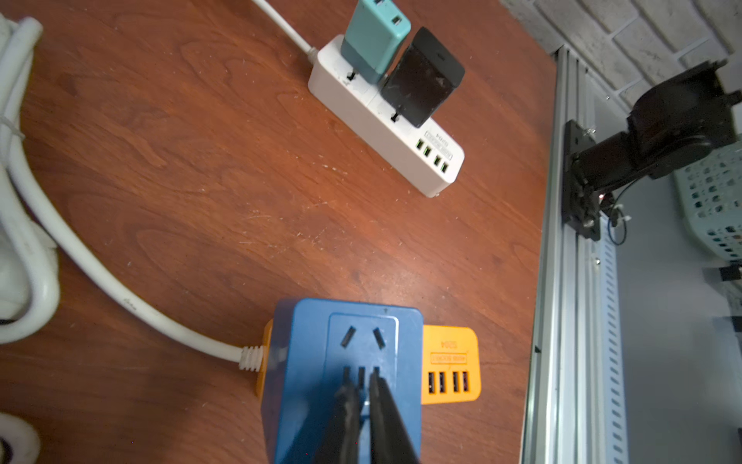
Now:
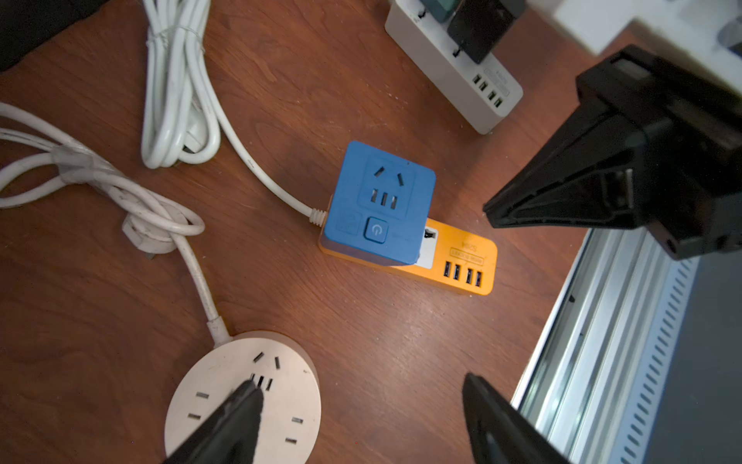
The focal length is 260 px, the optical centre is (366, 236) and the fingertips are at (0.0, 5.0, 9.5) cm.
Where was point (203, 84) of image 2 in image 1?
[17, 200]
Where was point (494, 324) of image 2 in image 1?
[481, 416]
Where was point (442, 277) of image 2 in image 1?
[428, 395]
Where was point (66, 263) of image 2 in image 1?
out of view
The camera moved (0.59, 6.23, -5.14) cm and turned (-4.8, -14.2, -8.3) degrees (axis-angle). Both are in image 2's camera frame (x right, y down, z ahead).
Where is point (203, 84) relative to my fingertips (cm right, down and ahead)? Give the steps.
In image 1: (17, 200)
Lens distortion: small, but non-square pixels can throw off triangulation
Depth ≈ 19.6 cm
Right of the camera ≈ -12.3 cm
Down from the camera ≈ -10.8 cm
Offset = (right, down, depth) − fingertips = (-12.3, -10.8, 19.6) − (0.0, 5.0, 9.5) = (-12.3, -15.8, 10.1) cm
Between the fingers? no
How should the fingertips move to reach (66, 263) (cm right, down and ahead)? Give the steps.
In image 1: out of view, so can't triangulate
Depth ≈ 19.3 cm
Right of the camera ≈ -22.4 cm
Down from the camera ≈ 1.9 cm
Offset = (right, down, depth) − fingertips = (-22.4, 1.9, 19.3) − (0.0, 5.0, 9.5) = (-22.4, -3.1, 9.8) cm
Between the fingers? no
